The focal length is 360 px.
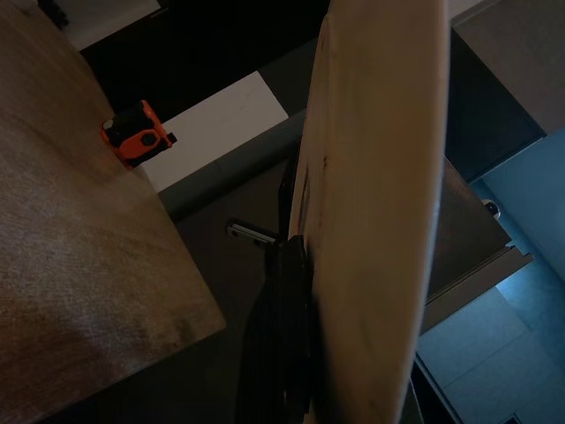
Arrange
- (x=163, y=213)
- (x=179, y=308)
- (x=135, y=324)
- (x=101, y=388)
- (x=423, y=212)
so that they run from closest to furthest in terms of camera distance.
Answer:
(x=423, y=212) → (x=101, y=388) → (x=135, y=324) → (x=179, y=308) → (x=163, y=213)

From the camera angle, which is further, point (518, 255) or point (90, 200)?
point (518, 255)

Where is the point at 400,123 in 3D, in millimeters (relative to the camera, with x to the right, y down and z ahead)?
(18, -14, 57)

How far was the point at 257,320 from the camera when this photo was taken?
7.6 cm

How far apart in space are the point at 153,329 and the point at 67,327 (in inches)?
5.02

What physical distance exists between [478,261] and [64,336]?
2.928 feet

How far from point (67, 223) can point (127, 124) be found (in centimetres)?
31.4

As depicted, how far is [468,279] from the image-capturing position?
0.856m

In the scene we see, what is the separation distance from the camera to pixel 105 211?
1.316ft

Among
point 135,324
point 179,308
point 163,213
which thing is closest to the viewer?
point 135,324

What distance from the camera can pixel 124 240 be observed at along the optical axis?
402mm

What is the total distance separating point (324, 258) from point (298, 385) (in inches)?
0.97

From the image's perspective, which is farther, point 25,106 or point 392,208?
point 25,106

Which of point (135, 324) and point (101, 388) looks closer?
point (101, 388)

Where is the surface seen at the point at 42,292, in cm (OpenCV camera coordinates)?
(-14.6, 4.9, 21.3)

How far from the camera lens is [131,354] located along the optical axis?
27.1cm

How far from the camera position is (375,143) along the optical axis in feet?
0.206

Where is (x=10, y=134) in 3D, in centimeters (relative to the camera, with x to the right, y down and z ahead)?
(-22.5, -6.2, 28.8)

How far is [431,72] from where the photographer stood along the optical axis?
5.2cm

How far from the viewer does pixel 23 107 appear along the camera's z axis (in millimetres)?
343

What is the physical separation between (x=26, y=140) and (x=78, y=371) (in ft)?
0.716

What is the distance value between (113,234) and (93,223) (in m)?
0.037

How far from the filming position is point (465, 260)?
86.9 centimetres
